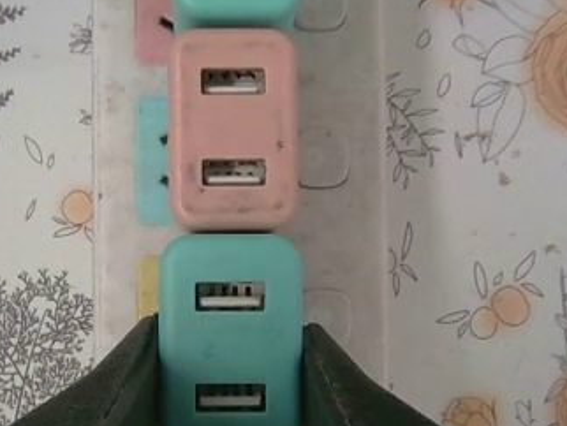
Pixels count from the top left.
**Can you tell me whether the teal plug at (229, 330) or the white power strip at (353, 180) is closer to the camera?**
teal plug

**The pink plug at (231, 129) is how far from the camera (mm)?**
134

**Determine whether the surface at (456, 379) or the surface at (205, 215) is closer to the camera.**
surface at (205, 215)

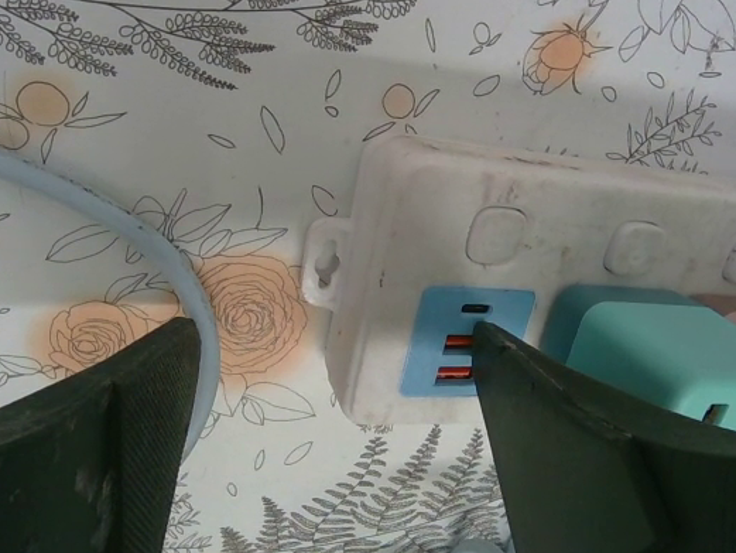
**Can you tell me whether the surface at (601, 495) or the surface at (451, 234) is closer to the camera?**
surface at (601, 495)

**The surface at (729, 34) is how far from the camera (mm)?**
170

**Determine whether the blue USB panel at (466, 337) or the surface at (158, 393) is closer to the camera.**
surface at (158, 393)

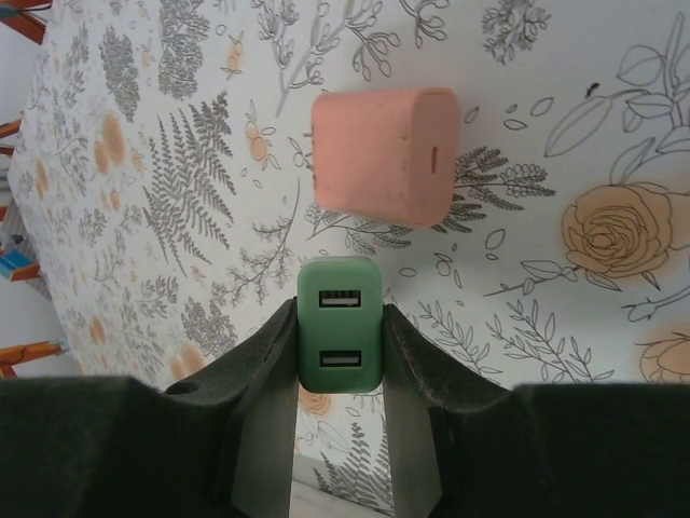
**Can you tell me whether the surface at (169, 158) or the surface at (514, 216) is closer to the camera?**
surface at (514, 216)

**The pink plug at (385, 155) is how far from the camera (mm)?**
127

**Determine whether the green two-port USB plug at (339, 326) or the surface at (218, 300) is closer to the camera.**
green two-port USB plug at (339, 326)

